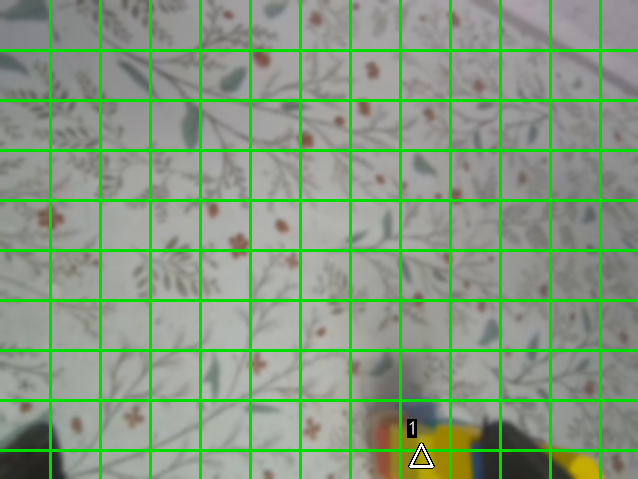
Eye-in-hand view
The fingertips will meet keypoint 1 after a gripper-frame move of 9.8 centimeters to the right, 18.8 centimeters down and 12.8 centimeters forward.
